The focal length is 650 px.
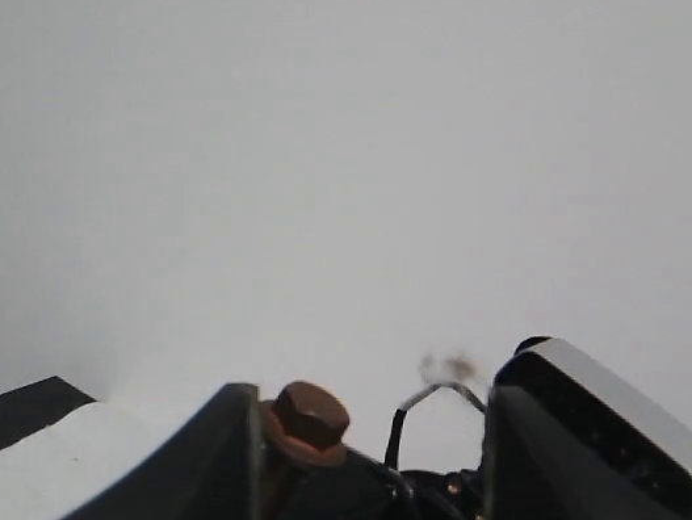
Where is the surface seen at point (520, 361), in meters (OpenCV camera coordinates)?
(0.058, 0.034, 0.214)

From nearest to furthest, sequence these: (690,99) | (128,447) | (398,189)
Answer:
(690,99)
(398,189)
(128,447)

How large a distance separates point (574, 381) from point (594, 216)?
449 mm

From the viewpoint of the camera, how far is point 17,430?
0.696m

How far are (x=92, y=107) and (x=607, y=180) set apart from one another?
0.572 m

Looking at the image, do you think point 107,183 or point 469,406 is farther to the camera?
point 107,183

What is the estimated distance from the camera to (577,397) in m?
0.196

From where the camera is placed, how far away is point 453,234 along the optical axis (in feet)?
2.160

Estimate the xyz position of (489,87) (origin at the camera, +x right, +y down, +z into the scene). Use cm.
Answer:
(13.6, -16.5, 61.4)

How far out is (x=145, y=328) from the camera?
79.7 centimetres

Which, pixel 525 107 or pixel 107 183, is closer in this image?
pixel 525 107

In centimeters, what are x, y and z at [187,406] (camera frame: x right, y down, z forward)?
(-19.3, 17.8, 79.7)

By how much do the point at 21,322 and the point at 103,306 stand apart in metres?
0.122

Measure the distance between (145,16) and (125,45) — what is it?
0.134 ft

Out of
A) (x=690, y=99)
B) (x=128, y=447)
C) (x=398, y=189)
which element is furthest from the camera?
(x=128, y=447)

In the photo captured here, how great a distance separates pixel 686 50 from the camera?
55.8 centimetres

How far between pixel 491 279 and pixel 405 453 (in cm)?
21.9

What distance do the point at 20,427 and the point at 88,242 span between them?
0.731 feet

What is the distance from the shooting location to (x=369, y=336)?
0.711 meters

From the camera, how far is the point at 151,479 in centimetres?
8.3

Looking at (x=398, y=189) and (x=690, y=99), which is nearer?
(x=690, y=99)

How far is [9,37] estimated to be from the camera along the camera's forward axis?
2.557ft

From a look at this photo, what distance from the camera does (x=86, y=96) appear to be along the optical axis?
2.508 ft
